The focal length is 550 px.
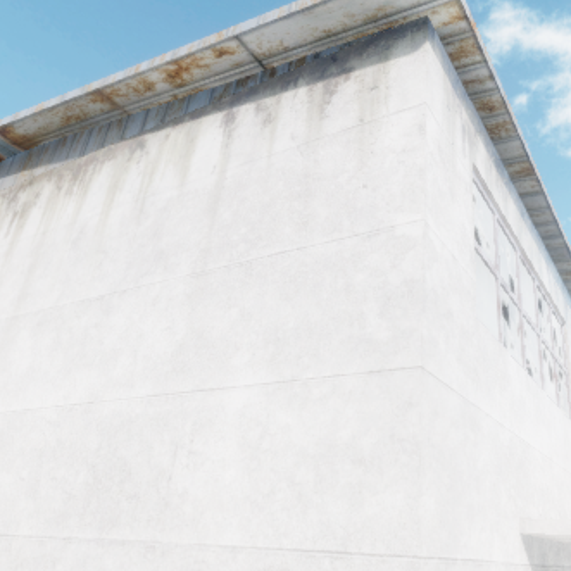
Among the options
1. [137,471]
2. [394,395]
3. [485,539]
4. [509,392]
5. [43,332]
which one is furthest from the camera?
[43,332]

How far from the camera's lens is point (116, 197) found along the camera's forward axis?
8186mm

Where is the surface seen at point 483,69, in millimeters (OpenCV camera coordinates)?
(2421, -2630, 6356)

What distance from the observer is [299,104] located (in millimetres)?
6596

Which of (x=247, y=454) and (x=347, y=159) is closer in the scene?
(x=247, y=454)

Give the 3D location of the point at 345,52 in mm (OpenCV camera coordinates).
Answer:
(752, -2774, 6489)

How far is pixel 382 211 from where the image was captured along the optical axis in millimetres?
5112

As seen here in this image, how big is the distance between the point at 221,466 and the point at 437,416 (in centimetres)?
196

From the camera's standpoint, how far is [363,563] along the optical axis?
152 inches

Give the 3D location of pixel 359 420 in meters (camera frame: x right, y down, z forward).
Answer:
(0.61, 1.06, 4.35)

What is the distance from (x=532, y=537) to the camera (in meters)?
5.92

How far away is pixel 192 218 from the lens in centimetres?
689

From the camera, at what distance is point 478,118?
23.2ft

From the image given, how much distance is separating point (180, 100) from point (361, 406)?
5755 mm

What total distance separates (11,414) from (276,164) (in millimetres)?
4432

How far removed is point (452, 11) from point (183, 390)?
4899 millimetres

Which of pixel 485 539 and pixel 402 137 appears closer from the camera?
pixel 485 539

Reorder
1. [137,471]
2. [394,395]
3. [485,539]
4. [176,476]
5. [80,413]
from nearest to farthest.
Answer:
[394,395] → [485,539] → [176,476] → [137,471] → [80,413]

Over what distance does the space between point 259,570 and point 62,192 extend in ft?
22.5

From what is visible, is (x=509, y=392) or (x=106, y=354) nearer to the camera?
(x=509, y=392)

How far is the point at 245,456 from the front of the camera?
16.1 feet

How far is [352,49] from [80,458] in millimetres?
5423

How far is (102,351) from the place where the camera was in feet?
22.4
